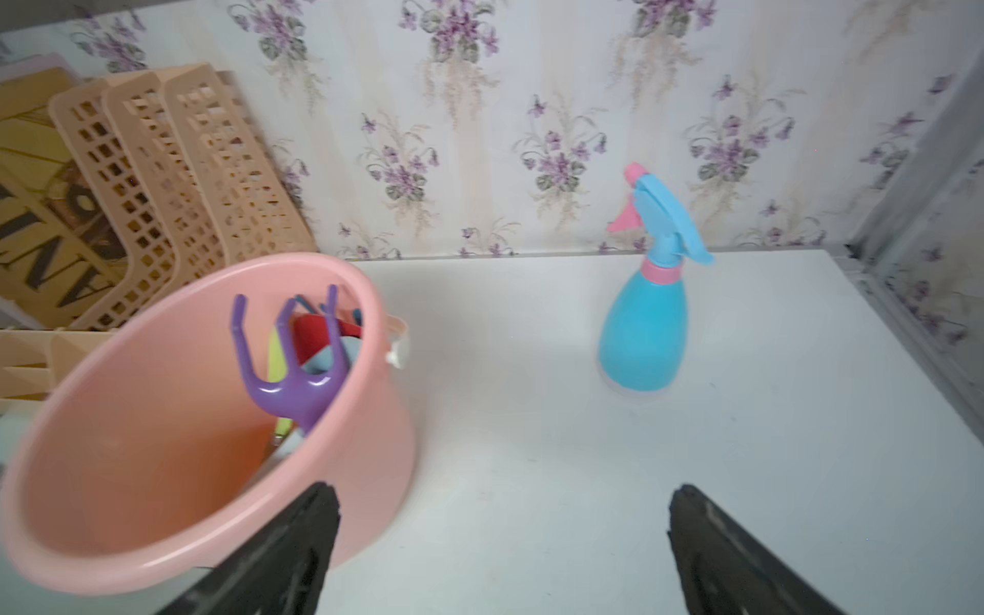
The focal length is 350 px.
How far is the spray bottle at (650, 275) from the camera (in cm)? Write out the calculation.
Physical span ~ 18.2 cm
Edge pixels: (618, 385), (674, 197)
Span in the image = sqrt((674 - 618)**2 + (385 - 197)**2) = 196 px
Distance = focal length * physical span / span in the image = 350 * 18.2 / 196 = 32.5 cm
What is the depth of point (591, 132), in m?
0.45
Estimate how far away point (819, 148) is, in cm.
43.3
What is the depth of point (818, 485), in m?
0.30
